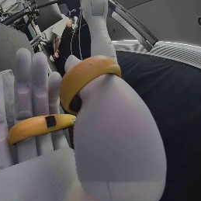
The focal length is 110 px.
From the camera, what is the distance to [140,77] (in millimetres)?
1618

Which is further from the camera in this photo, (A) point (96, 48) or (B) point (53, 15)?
(B) point (53, 15)

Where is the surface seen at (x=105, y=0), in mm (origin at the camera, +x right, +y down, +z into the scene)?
(42, -353, 392)

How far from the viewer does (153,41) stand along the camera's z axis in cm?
67.9

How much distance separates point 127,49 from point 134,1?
997 mm

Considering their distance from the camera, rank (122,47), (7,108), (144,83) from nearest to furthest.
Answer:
(7,108) < (144,83) < (122,47)

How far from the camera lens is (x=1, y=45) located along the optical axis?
192mm

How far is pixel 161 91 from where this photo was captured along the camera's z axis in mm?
1260

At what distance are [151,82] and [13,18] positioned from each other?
1684 millimetres

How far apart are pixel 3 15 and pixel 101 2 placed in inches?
53.57

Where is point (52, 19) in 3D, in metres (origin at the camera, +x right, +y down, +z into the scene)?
(-0.557, -0.824, 1.060)

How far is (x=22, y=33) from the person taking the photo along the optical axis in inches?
16.65

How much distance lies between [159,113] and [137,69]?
90.3 centimetres

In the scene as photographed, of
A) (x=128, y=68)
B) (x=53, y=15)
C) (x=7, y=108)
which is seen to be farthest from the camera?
(x=128, y=68)

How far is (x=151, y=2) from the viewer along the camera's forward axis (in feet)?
4.088

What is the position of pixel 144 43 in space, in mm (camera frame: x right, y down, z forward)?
(345, -339, 737)

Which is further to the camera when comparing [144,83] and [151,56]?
[151,56]

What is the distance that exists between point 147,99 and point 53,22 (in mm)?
1401

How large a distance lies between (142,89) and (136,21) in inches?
35.74

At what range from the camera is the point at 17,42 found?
0.324 meters

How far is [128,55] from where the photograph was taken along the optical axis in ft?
7.629

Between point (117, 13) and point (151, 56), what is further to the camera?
point (151, 56)

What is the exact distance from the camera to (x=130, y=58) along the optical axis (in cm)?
218.4
